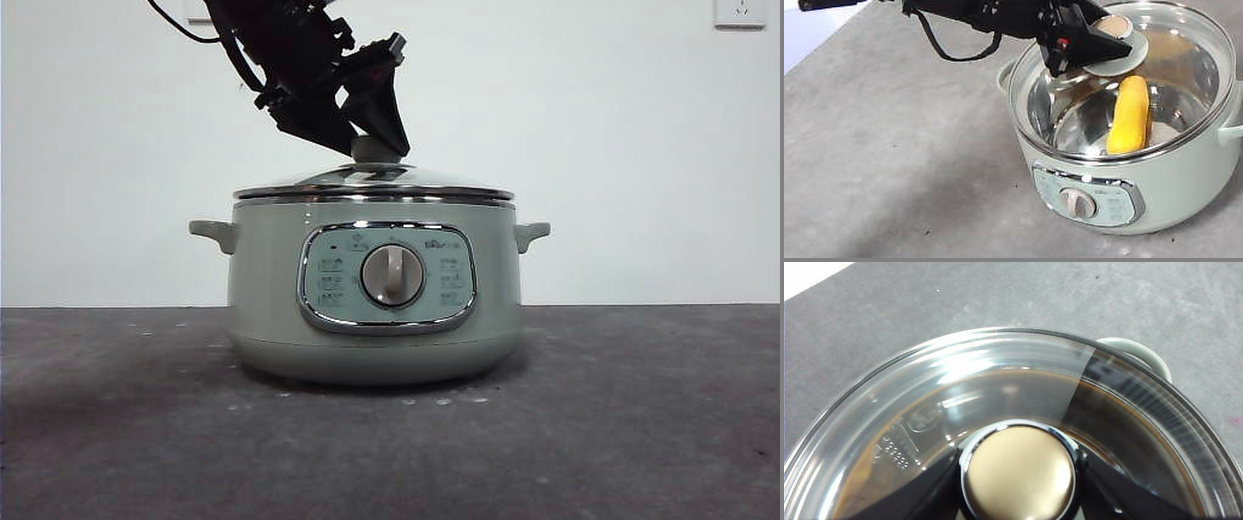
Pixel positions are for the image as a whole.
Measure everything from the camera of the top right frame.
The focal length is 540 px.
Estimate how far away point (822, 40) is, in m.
0.993
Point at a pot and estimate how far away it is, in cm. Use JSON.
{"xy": [1132, 170], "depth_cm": 49.9}
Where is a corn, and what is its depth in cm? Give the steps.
Pixel: (1129, 116)
Endpoints: (1115, 112), (1150, 121)
Span in the image = sqrt((1150 - 1115)^2 + (121 - 112)^2) = 36 px
Real span ≈ 4.3 cm
Depth = focal length * real span / span in the image = 540 * 4.3 / 36 = 64.5 cm
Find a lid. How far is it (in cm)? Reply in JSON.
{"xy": [1181, 62], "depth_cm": 60.2}
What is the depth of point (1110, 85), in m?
0.660
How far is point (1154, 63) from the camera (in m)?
0.619
